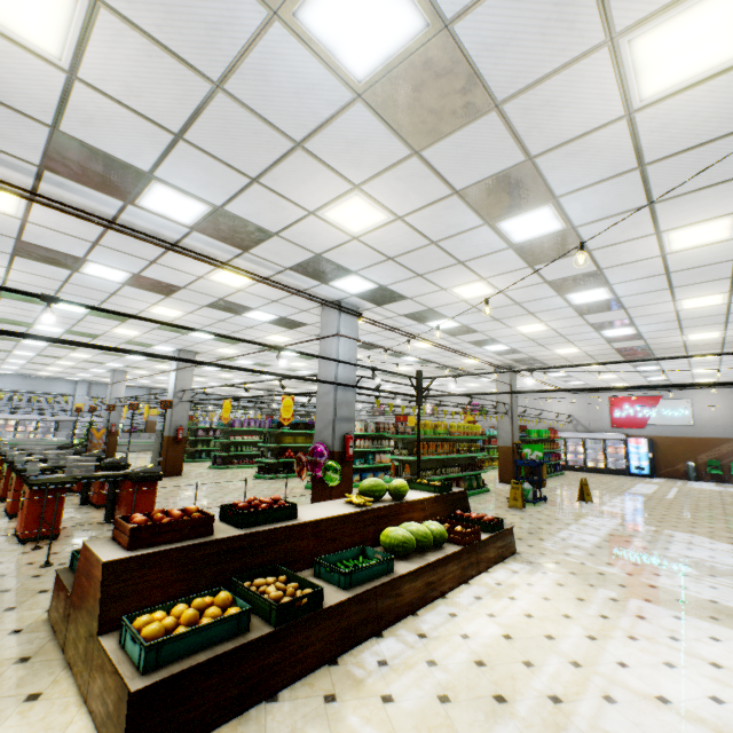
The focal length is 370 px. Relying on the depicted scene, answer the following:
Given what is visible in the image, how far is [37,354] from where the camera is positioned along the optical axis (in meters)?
17.1

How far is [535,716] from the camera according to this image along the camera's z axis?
271 centimetres

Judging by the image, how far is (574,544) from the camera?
7051 millimetres

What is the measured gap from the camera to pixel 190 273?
730cm

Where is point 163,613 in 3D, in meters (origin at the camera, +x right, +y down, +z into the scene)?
(-1.53, 1.86, 2.76)

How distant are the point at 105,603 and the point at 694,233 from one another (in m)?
8.12

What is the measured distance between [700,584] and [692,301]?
5725mm

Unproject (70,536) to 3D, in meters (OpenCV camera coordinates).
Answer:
(-5.28, 3.03, 6.53)

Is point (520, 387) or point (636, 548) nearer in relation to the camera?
point (636, 548)

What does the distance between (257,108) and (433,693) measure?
5306 mm

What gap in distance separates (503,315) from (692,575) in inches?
236

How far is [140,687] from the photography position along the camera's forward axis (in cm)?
221

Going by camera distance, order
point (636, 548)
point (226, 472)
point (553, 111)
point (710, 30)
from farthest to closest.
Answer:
point (226, 472), point (636, 548), point (553, 111), point (710, 30)

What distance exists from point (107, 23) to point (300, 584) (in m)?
4.91

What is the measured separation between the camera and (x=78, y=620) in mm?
3102

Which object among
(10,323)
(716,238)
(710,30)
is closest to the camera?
(710,30)

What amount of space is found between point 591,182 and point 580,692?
5089 mm

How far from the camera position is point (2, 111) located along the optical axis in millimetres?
3600

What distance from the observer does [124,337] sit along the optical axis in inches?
513

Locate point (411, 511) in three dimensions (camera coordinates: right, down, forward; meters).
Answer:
(0.72, 2.30, 5.82)

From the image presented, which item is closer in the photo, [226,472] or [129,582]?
[129,582]

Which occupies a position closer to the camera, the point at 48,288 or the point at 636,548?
the point at 636,548

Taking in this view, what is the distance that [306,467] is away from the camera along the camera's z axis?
8.00m
